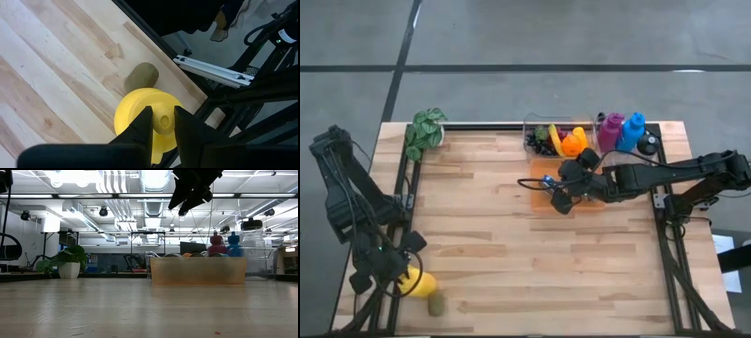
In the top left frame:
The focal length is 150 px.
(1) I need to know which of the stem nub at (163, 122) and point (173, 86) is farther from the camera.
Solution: The farther one is point (173, 86).
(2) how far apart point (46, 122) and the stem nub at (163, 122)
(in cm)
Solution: Close to 24.2 cm.
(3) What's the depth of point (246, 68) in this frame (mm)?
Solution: Approximately 338 mm.
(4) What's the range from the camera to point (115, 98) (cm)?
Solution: Roughly 28.4 cm from the viewpoint.
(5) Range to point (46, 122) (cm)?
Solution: Its depth is about 25.4 cm.
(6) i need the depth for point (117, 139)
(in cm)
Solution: The camera is 6.1 cm from point (117, 139).
